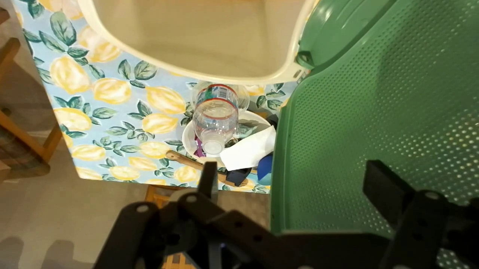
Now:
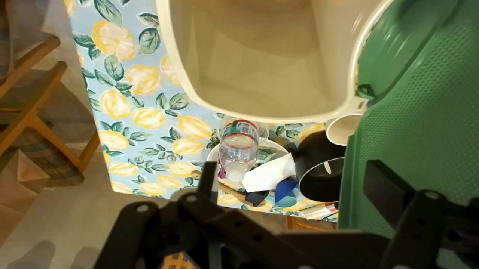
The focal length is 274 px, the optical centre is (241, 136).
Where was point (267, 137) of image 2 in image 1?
[246, 108]
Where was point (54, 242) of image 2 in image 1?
[22, 238]
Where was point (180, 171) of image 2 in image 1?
[154, 152]
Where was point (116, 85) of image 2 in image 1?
[68, 51]
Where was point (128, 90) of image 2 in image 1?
[84, 57]
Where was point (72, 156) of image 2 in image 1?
[34, 144]
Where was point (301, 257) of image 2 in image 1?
on the gripper
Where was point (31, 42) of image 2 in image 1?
out of view
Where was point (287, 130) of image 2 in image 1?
[269, 101]
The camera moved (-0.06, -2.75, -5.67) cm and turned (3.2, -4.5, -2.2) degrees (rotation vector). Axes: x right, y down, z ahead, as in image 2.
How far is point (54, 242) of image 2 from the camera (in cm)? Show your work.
Same point in image 1: (22, 238)
Lens distortion: small
Corrected for the turn = (22, 238) rotated by (-3.2, 4.5, 2.2) degrees = (47, 241)
Disparity in x = 47 - 54 = -7 px, too small to triangulate
Depth by eye: about 152.9 cm
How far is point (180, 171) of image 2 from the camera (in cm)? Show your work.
Same point in image 1: (154, 152)
Lens distortion: small
Corrected for the turn = (154, 152) rotated by (-3.2, 4.5, 2.2) degrees = (176, 164)
Disparity in y = 164 - 171 = -7 px, too small to triangulate
Depth by eye: about 80.7 cm
